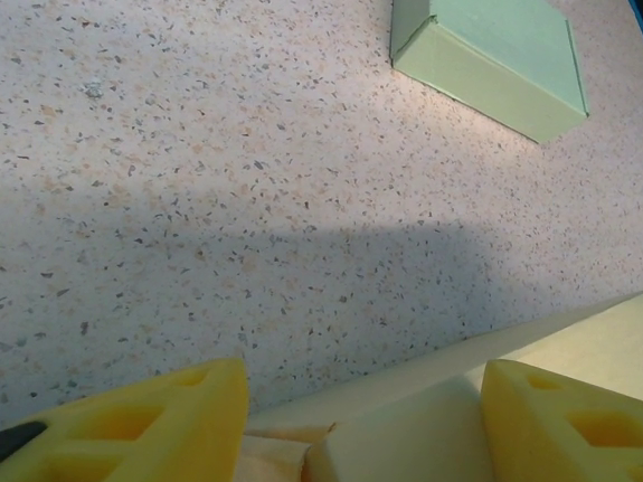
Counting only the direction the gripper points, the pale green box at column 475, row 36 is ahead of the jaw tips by 9 inches.
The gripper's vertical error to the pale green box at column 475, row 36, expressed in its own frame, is 2 inches up.
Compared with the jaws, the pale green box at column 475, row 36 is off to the right.
